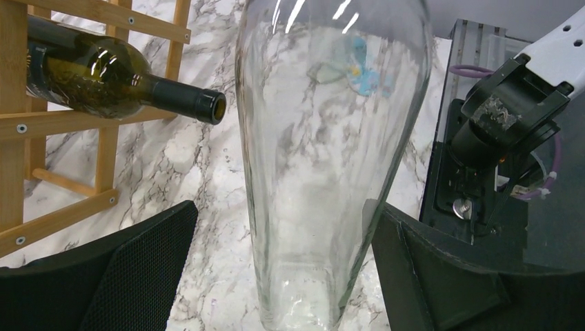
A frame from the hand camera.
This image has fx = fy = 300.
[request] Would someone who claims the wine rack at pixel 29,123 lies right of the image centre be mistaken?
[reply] yes
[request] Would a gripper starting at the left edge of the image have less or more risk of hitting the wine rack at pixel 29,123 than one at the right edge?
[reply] more
